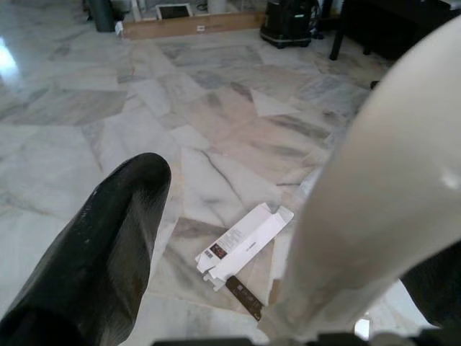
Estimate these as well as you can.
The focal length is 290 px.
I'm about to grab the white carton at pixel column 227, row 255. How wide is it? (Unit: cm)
Close to 10.7 cm.
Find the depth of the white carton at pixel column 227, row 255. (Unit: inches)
Depth: 32.0 in.
